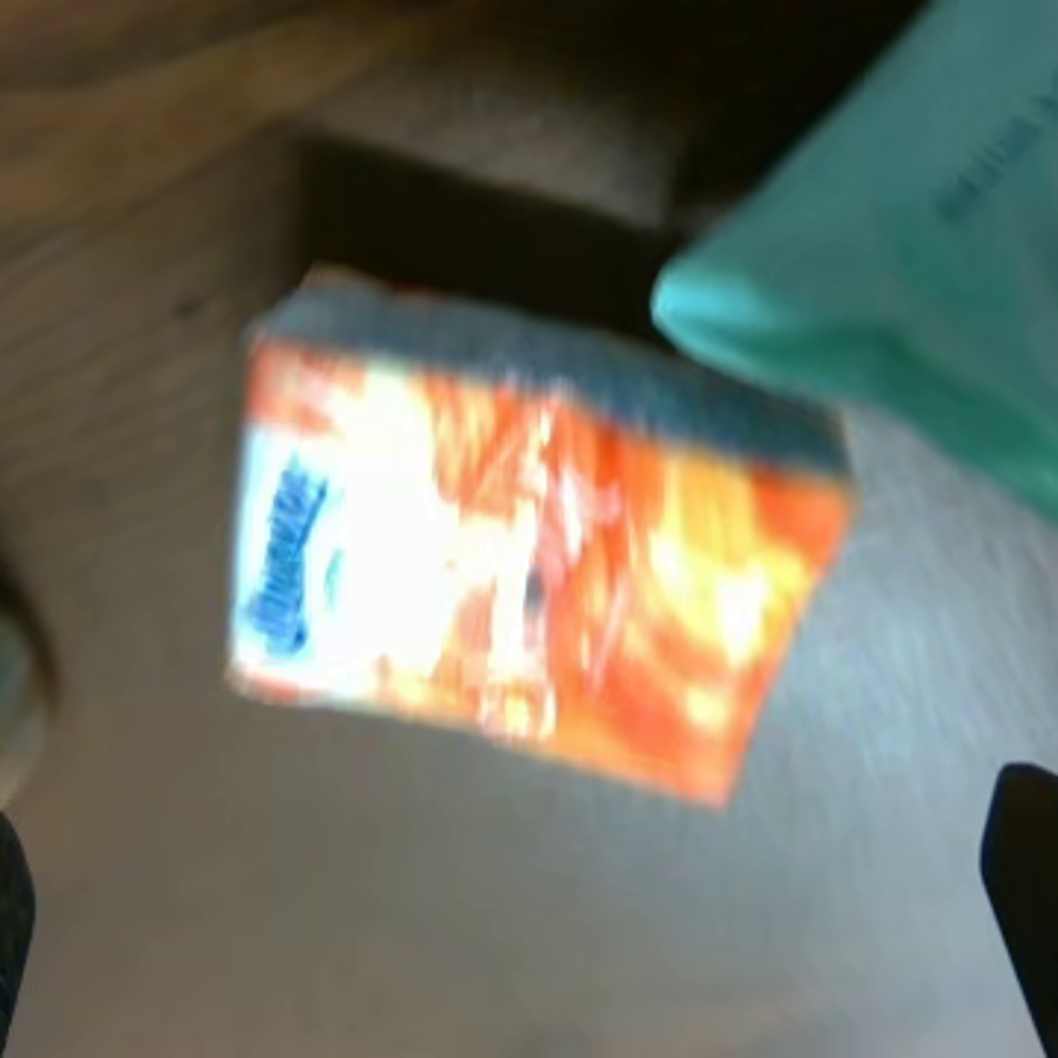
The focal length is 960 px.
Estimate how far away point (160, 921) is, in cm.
20.6
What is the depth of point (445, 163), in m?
0.122
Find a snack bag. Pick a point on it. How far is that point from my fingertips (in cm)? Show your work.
Where the fingertips would meet: pixel (477, 875), depth: about 9.5 cm
Snack bag: pixel (542, 512), depth: about 10.8 cm
Forward = object depth - fingertip depth = 10.8 - 9.5 = 1.3 cm
Right of the fingertips: about 0.7 cm
Down from the fingertips: about -3.6 cm
Distance = sqrt(forward^2 + right^2 + down^2) = sqrt(1.3^2 + 0.7^2 + (-3.6)^2) = 3.9 cm
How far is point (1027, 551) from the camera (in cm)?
13.1
